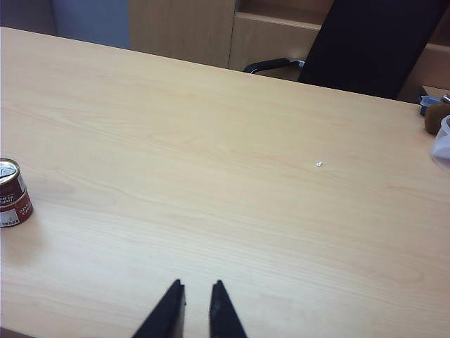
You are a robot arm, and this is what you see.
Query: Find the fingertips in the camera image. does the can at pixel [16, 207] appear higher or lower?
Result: Higher
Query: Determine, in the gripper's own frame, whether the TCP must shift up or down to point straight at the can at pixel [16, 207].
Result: down
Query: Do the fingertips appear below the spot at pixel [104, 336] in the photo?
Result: No
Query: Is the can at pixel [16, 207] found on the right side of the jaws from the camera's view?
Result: No
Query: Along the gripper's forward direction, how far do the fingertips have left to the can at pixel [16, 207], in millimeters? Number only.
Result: 253
